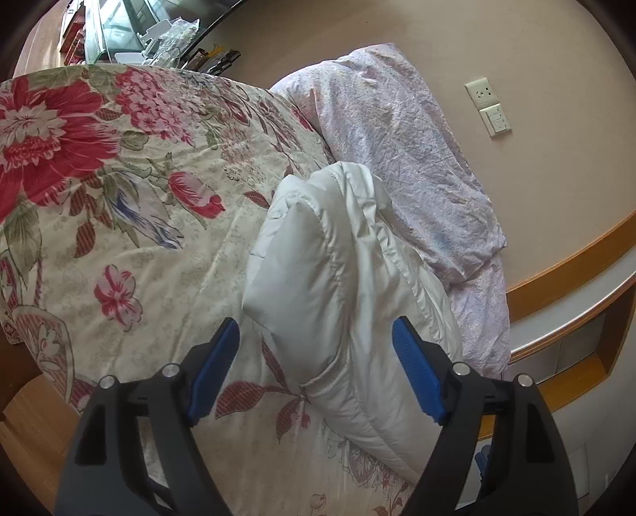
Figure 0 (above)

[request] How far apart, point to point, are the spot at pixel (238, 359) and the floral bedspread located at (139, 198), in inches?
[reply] 4.3
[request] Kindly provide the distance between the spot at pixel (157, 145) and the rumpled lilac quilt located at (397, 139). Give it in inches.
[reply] 19.3
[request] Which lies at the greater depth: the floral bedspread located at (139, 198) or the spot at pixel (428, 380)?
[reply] floral bedspread located at (139, 198)
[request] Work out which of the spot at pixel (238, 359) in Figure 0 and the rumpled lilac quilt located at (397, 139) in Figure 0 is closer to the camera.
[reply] spot at pixel (238, 359) in Figure 0
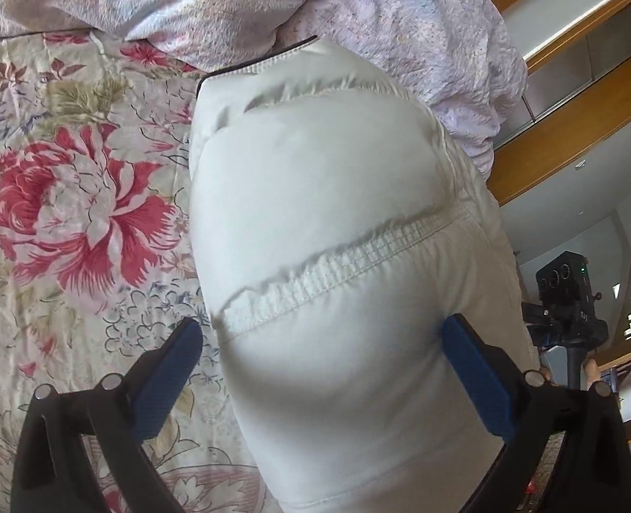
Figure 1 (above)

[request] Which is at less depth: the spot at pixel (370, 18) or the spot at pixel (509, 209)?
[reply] spot at pixel (370, 18)
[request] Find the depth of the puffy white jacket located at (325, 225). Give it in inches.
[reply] 4.5
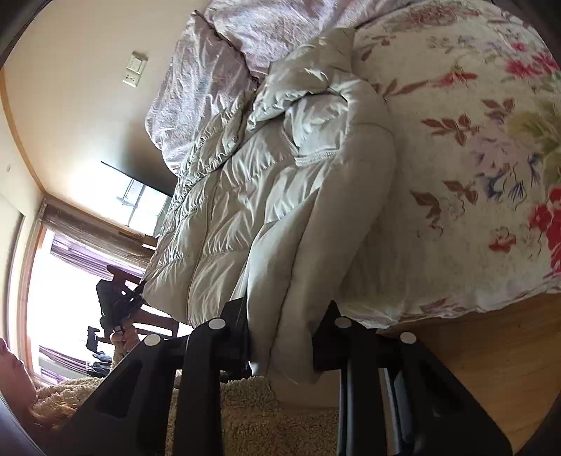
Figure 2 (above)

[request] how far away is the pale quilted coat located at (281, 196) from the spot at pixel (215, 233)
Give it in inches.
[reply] 4.7
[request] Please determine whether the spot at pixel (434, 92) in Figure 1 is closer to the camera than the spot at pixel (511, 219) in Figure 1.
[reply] Yes.
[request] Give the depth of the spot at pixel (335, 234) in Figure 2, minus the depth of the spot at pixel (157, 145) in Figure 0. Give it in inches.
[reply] -1.1
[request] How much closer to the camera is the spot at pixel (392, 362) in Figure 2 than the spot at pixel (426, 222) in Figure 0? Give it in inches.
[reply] 17.7
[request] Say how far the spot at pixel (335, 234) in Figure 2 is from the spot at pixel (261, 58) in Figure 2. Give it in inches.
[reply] 21.6
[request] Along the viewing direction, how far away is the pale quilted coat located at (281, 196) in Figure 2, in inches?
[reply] 7.6
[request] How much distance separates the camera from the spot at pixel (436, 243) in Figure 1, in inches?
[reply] 4.9
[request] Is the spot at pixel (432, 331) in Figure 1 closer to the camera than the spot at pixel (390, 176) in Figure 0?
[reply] Yes.
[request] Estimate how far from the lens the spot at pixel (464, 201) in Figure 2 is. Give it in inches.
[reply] 3.9
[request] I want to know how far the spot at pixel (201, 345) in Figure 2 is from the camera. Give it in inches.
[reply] 2.5
